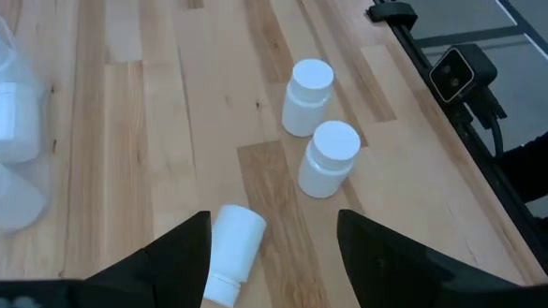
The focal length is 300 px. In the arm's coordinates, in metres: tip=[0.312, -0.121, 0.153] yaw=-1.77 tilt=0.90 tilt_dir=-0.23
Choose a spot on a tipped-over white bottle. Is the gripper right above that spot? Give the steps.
Tipped-over white bottle: pixel (239, 227)
Where the gripper would land: (257, 297)
Offset right in the image ~ -0.015 m
Offset up in the image ~ 0.042 m
Image right, in the arm's axes = (cos(yaw), sin(yaw)) = (cos(-1.77), sin(-1.77)) = (-0.198, -0.980)
Image up, in the arm's axes = (-sin(yaw), cos(yaw)) = (0.980, -0.198)
Move = offset right * image right + offset up * image up = -0.015 * (-0.198, -0.980) + 0.042 * (0.980, -0.198) = (0.044, 0.006) m
Target = tip + move = (0.312, -0.121) + (0.044, 0.006) = (0.356, -0.115) m
Distance to move = sqrt(0.044**2 + 0.006**2) = 0.044 m
Lined up (within 0.02 m)? 0.044 >= 0.02, so no
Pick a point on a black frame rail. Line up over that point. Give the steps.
Black frame rail: pixel (464, 117)
Where the gripper would land: (257, 297)
Offset right in the image ~ 0.224 m
Offset up in the image ~ 0.176 m
Image right, in the arm's axes = (cos(yaw), sin(yaw)) = (cos(-1.77), sin(-1.77)) = (-0.198, -0.980)
Image up, in the arm's axes = (-sin(yaw), cos(yaw)) = (0.980, -0.198)
Move = offset right * image right + offset up * image up = 0.224 * (-0.198, -0.980) + 0.176 * (0.980, -0.198) = (0.128, -0.254) m
Target = tip + move = (0.312, -0.121) + (0.128, -0.254) = (0.440, -0.375) m
Distance to move = sqrt(0.128**2 + (-0.254)**2) = 0.284 m
Lined up already (within 0.02 m)? 0.284 >= 0.02, so no
